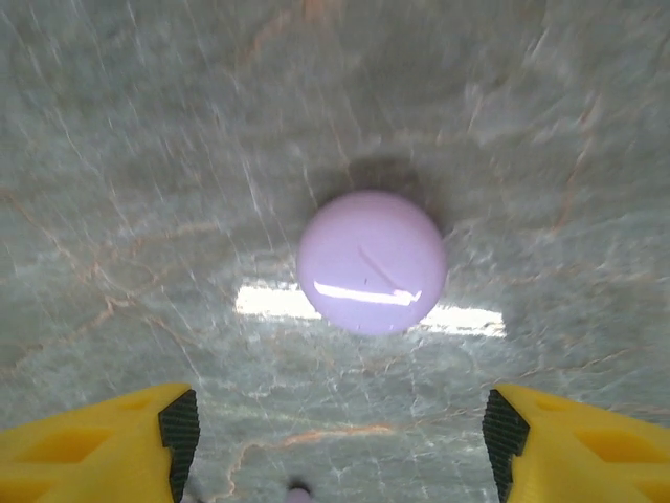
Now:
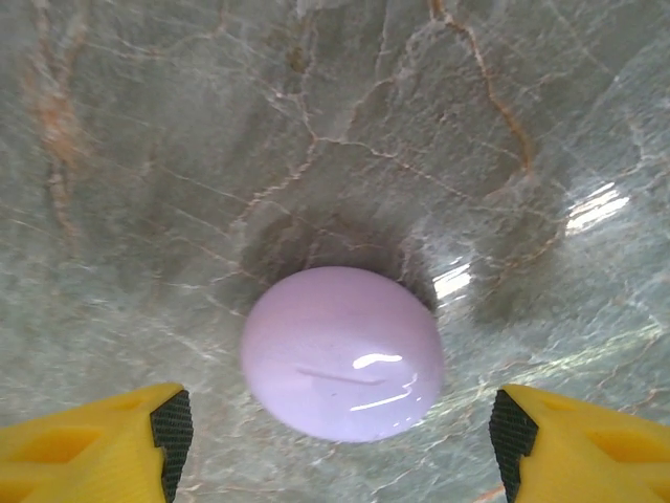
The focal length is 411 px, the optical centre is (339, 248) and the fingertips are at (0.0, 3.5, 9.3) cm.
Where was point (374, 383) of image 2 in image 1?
[397, 287]
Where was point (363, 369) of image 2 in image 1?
[399, 274]
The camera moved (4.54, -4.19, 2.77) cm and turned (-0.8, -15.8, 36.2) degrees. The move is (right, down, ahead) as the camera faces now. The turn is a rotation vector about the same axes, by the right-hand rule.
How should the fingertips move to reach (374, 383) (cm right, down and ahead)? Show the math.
In image 1: (397, 287)
Lens distortion: small
Without the rotation = (397, 287) rotated by (0.8, 15.8, -36.2) degrees = (524, 202)
Shift in y = 202 − 383 = -181 px
Pixels from centre = 202 − 248 = -46 px
Depth = (focal length × move down − pixels from centre × move ahead) ÷ shift = (411 × (-4.19) − (-46) × 2.77) ÷ (-181) = (-1722.09 − (-127.42)) ÷ (-181) = -1594.67 ÷ (-181) = 8.8 cm
Right of the camera = (x − centre x) × depth ÷ focal length = (374 − 339) × 8.8 ÷ 411 = 0.7 cm
Down from the camera = (y − centre y) × depth ÷ focal length = (383 − 248) × 8.8 ÷ 411 = 2.9 cm
From the fingertips = (right, down, depth) − fingertips = (0.7, 2.9, 8.8) − (0.0, 3.5, 9.3) = (0.7, -0.6, -0.5) cm
If I closed now, would that point be between the fingertips? yes
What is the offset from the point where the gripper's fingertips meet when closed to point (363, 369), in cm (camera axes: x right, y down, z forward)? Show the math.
In image 1: (399, 274)
Lens distortion: small
Without the rotation = (399, 274) rotated by (0.8, 15.8, -36.2) degrees = (517, 190)
Shift in y = 190 − 369 = -179 px
Pixels from centre = 190 − 248 = -58 px
Depth = (focal length × move down − pixels from centre × move ahead) ÷ shift = (411 × (-4.19) − (-58) × 2.77) ÷ (-179) = (-1722.09 − (-160.66)) ÷ (-179) = -1561.43 ÷ (-179) = 8.7 cm
Right of the camera = (x − centre x) × depth ÷ focal length = (363 − 339) × 8.7 ÷ 411 = 0.5 cm
Down from the camera = (y − centre y) × depth ÷ focal length = (369 − 248) × 8.7 ÷ 411 = 2.6 cm
From the fingertips = (right, down, depth) − fingertips = (0.5, 2.6, 8.7) − (0.0, 3.5, 9.3) = (0.5, -0.9, -0.6) cm
If I closed now, would that point be between the fingertips? maybe
